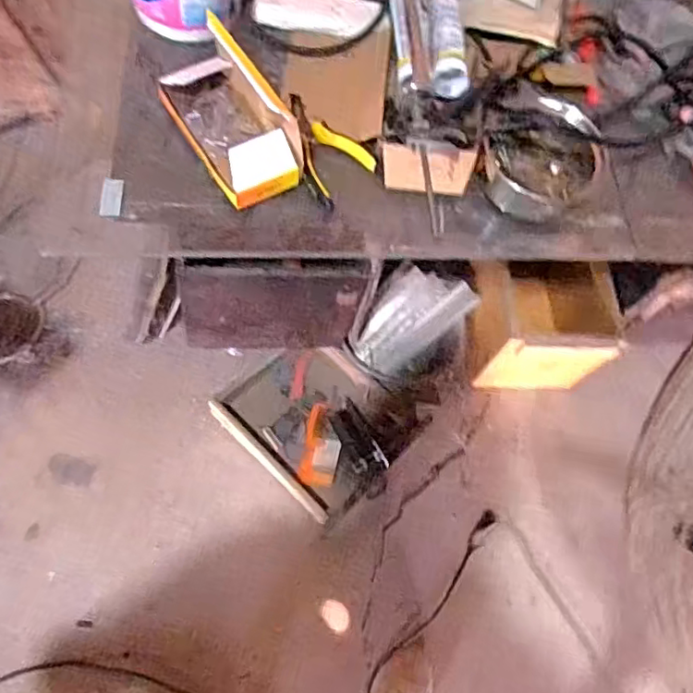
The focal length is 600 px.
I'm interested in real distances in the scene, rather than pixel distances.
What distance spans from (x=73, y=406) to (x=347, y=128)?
1.059 meters

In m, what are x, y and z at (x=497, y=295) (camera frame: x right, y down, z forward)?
(0.391, -0.133, 1.568)

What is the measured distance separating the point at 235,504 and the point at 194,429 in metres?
0.214

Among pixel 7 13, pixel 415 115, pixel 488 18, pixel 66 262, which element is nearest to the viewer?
pixel 415 115

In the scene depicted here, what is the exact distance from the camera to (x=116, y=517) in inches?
56.39

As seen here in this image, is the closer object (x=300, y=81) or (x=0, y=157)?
(x=300, y=81)

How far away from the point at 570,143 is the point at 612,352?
731 millimetres

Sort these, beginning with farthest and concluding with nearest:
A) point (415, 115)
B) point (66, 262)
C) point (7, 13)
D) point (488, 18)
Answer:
point (66, 262)
point (7, 13)
point (488, 18)
point (415, 115)

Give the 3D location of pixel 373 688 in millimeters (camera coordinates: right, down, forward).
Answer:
(58, 738, 1315)

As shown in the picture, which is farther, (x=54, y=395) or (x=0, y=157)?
(x=0, y=157)

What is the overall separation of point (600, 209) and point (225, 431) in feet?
3.268

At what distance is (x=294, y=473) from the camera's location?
1.446 metres

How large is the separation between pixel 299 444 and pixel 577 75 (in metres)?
0.977

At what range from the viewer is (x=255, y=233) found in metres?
0.799

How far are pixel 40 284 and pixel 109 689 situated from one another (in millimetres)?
1000

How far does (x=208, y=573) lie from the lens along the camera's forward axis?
4.607 ft

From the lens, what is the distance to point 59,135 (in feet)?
5.343

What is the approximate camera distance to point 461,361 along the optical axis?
1.597m

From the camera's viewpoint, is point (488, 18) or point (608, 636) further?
point (608, 636)

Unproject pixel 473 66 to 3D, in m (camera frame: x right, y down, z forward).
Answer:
(0.187, -0.411, 0.882)

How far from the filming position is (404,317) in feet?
5.128

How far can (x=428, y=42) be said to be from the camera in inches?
32.72

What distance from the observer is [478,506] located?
1.463 metres
